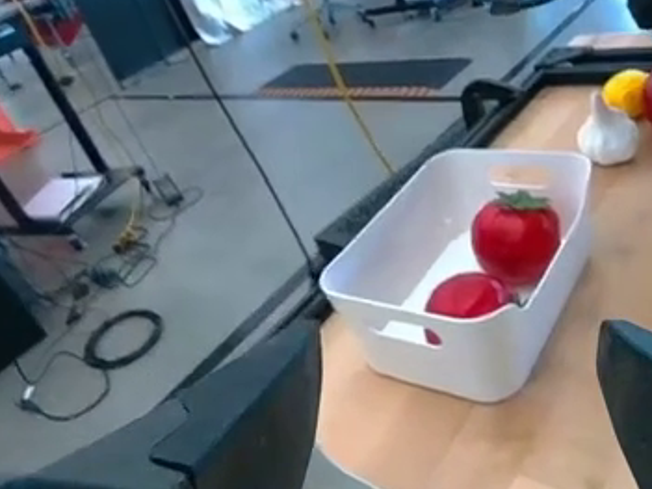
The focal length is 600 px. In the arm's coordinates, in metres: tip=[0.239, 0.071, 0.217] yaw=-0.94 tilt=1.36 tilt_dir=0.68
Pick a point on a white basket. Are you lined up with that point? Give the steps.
White basket: pixel (407, 253)
Spot straight below the gripper: below the image
Offset right in the image: about -0.053 m
Offset up in the image: about 0.334 m
Image right, in the arm's axes = (cos(yaw), sin(yaw)) = (cos(-0.94), sin(-0.94)) = (0.590, -0.808)
Image up, in the arm's axes = (-sin(yaw), cos(yaw)) = (0.808, 0.590)
Move = offset right * image right + offset up * image up = -0.053 * (0.590, -0.808) + 0.334 * (0.808, 0.590) = (0.239, 0.240) m
Target = tip + move = (0.239, 0.071) + (0.239, 0.240) = (0.478, 0.311) m
Distance to move = sqrt(0.239^2 + 0.240^2) = 0.339 m
Lined up (within 0.02 m)? 0.339 >= 0.02, so no
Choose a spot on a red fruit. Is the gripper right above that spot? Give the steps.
Red fruit: pixel (515, 225)
Spot straight below the gripper: below the image
Offset right in the image: about 0.033 m
Offset up in the image: about 0.273 m
Image right, in the arm's axes = (cos(yaw), sin(yaw)) = (cos(-0.94), sin(-0.94)) = (0.590, -0.808)
Image up, in the arm's axes = (-sin(yaw), cos(yaw)) = (0.808, 0.590)
Move = offset right * image right + offset up * image up = 0.033 * (0.590, -0.808) + 0.273 * (0.808, 0.590) = (0.240, 0.134) m
Target = tip + move = (0.239, 0.071) + (0.240, 0.134) = (0.479, 0.205) m
Distance to move = sqrt(0.240^2 + 0.134^2) = 0.275 m
Lined up (within 0.02 m)? 0.275 >= 0.02, so no
